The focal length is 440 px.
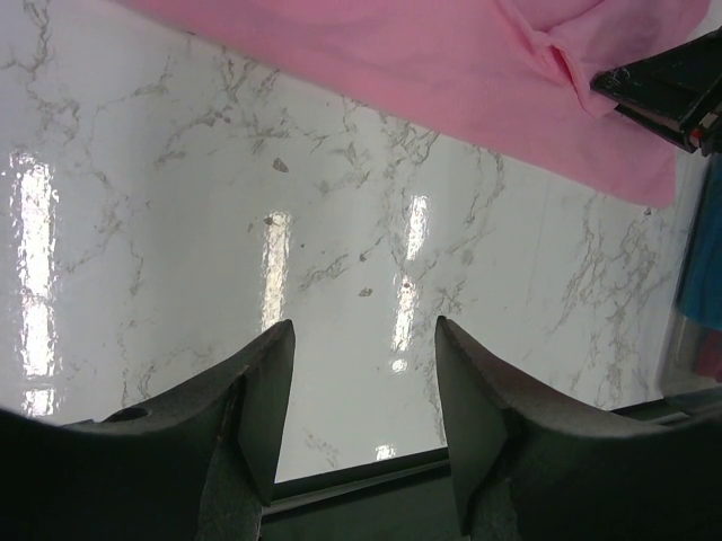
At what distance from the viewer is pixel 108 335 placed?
0.24m

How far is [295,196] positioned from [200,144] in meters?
0.06

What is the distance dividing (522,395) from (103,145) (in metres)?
0.23

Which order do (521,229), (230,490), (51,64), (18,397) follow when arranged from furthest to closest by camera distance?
(521,229) → (18,397) → (51,64) → (230,490)

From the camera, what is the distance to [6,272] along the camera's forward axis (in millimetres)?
210

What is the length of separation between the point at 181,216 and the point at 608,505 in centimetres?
24.1

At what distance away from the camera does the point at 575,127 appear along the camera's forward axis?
37.7cm

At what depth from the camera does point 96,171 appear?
21.9 centimetres

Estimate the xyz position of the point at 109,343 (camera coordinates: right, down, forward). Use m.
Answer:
(-0.140, 0.039, 0.239)

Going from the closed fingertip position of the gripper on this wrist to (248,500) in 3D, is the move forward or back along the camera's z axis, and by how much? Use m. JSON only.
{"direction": "back", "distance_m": 0.059}

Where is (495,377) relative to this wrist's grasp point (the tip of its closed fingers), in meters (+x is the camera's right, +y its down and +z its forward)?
(0.028, 0.003, -0.058)

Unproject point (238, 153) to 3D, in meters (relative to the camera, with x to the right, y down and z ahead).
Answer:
(-0.073, -0.068, 0.251)

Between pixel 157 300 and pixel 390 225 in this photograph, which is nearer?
pixel 157 300

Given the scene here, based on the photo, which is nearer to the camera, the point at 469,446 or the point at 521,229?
the point at 469,446

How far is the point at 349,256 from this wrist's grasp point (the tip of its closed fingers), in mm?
153

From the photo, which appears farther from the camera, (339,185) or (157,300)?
(339,185)

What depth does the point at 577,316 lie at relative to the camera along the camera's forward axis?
43.7 centimetres

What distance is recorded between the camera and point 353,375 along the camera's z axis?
32.1 centimetres

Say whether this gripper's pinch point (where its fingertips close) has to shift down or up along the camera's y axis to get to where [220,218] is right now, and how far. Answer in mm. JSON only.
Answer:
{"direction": "up", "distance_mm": 50}

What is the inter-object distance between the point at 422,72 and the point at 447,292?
161 millimetres

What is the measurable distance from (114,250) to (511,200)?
287 mm

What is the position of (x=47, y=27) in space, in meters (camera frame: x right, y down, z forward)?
(-0.145, -0.111, 0.199)

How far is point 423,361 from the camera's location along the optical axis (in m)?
0.35

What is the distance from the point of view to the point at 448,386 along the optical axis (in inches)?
4.75

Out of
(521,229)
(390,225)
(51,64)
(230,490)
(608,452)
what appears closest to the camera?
(608,452)

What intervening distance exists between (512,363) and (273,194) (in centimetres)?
26.9

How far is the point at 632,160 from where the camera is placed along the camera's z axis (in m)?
0.42
